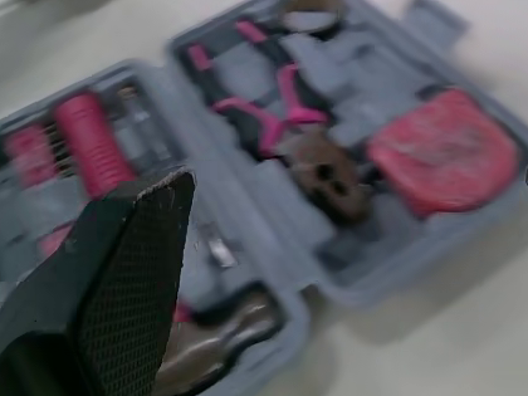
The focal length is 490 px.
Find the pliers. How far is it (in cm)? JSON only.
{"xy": [322, 169], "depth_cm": 22.6}
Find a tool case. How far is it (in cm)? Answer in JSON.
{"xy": [381, 66], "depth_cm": 26.7}
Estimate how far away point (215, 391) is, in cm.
17.0
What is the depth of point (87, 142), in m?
0.250
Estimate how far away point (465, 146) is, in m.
0.212
